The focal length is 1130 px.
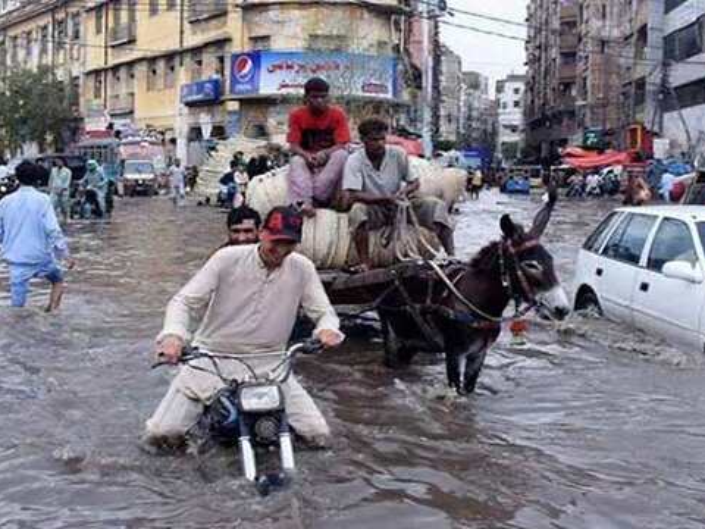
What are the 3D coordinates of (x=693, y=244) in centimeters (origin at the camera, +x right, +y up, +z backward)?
(303, 18, -1008)

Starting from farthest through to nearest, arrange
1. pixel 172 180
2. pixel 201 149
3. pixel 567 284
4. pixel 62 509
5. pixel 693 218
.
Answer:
pixel 201 149, pixel 172 180, pixel 567 284, pixel 693 218, pixel 62 509

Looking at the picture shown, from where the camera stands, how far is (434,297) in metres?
8.40

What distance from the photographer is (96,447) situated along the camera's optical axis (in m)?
6.91

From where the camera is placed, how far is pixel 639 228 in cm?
1131

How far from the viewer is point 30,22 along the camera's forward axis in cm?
7800

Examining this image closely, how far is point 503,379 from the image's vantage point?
9.60 meters

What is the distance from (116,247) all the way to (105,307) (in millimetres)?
9145

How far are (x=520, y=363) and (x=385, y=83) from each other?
37.9 meters

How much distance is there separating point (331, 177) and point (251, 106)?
4042cm

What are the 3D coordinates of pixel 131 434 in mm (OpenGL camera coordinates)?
(-1429, -1097, -7269)

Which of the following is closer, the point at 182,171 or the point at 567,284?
the point at 567,284

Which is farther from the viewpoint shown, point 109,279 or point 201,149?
point 201,149

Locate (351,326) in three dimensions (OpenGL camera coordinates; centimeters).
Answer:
(-1, -63, -1146)

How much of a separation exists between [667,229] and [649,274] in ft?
1.53

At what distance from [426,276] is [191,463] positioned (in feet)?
9.51

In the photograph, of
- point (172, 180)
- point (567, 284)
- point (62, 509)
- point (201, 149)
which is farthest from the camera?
point (201, 149)

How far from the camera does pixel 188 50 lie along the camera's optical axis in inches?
2198

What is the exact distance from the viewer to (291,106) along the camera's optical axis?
4758cm

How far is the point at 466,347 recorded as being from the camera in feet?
26.5

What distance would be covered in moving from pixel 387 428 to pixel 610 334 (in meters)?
4.24

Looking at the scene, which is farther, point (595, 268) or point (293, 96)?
point (293, 96)

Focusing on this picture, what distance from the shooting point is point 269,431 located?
5.62 metres
